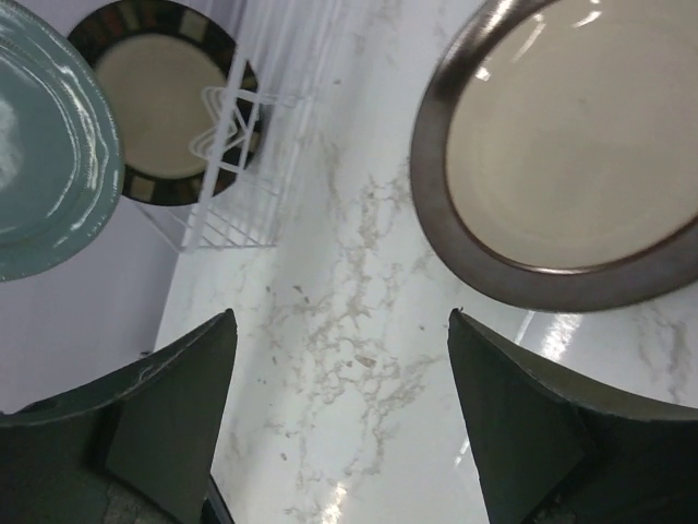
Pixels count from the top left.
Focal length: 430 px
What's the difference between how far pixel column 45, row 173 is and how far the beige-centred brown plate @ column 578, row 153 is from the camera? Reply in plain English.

Roughly 68 millimetres.

